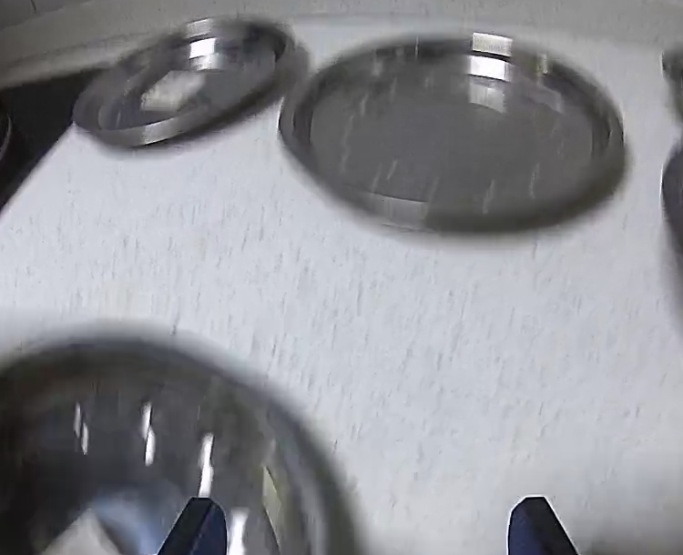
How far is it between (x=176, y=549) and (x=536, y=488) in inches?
5.15

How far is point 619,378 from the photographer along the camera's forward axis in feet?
0.64

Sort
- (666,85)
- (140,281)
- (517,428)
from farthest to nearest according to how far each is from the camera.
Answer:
(666,85), (140,281), (517,428)

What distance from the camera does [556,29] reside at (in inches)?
15.42

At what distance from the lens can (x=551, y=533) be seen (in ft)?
0.30

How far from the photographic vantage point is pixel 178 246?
10.94 inches

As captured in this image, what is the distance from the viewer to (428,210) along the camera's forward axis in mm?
260

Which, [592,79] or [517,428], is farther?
[592,79]

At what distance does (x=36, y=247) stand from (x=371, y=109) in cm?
21.8

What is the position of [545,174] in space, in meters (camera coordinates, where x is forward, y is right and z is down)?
(0.275, 0.104, -0.056)

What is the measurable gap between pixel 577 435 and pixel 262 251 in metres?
0.16

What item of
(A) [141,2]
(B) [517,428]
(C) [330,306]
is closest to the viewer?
(B) [517,428]

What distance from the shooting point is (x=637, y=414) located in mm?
184

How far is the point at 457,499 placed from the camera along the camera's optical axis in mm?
175

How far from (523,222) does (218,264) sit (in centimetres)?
14.7

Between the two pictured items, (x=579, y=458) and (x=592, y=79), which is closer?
(x=579, y=458)

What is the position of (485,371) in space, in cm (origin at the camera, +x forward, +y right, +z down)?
(20.6, 5.5, 3.5)

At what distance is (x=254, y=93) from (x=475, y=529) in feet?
0.97

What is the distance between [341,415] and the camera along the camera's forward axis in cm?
20.3

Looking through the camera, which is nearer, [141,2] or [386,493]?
[386,493]

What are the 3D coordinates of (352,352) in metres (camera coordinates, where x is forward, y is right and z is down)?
(0.220, 0.005, 0.030)

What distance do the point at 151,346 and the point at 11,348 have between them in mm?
94

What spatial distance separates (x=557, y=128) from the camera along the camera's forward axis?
30.1 cm
